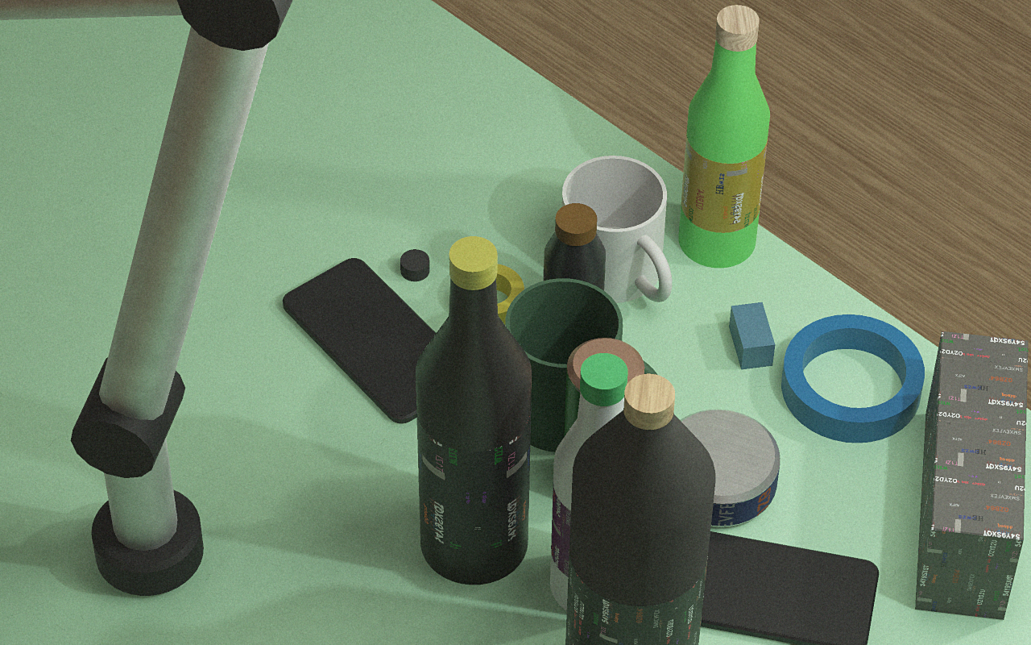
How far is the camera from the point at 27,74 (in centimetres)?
226.0

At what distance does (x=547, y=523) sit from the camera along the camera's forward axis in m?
1.97

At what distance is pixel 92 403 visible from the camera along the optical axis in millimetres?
1805

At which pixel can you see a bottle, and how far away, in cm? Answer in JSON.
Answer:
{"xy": [726, 149], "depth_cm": 203.1}

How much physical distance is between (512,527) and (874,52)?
4.904ft

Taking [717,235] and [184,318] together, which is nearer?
[184,318]

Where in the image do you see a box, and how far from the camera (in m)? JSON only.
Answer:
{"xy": [973, 476], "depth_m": 1.882}

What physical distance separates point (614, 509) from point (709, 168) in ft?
1.46

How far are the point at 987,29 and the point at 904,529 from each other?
56.52 inches

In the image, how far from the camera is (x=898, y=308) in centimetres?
300.1

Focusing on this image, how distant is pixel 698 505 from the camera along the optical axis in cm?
168.5

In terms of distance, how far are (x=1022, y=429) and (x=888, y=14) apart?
1.47 m

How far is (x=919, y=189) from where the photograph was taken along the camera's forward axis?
3.12 meters

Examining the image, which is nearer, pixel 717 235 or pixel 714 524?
pixel 714 524

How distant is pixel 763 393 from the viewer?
2.05m

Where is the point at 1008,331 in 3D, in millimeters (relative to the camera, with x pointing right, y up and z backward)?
(529, -10, -2981)

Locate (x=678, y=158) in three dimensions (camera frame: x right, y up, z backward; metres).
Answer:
(0.184, 0.185, -3.145)

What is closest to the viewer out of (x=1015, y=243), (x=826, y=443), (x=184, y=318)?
(x=184, y=318)

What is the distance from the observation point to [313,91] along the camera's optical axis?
225.0cm
